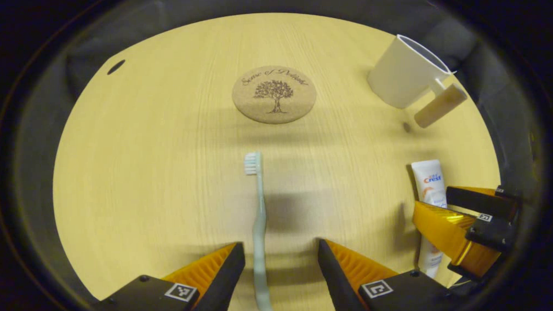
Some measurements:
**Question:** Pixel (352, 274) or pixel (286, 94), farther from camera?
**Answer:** pixel (286, 94)

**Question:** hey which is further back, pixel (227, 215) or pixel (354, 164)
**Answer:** pixel (354, 164)

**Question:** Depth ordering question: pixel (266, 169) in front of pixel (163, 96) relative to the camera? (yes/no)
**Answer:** Yes

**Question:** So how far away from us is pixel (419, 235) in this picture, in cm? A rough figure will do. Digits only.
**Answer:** 14

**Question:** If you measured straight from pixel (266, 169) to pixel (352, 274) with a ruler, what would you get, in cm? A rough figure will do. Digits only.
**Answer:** 12

